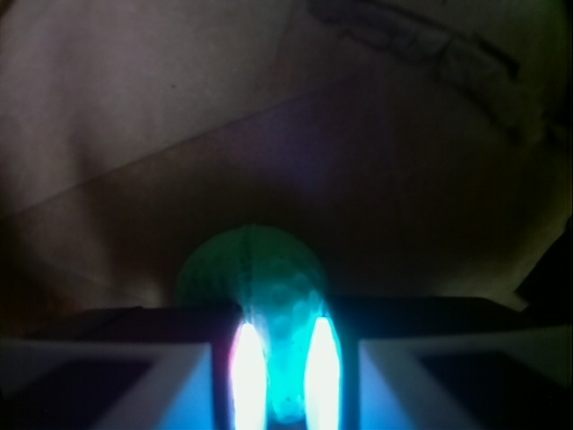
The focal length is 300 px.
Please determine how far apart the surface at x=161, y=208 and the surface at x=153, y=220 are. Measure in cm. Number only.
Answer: 0.5
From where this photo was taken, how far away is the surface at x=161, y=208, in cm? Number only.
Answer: 8.4
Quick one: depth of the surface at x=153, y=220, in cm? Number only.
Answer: 8.5
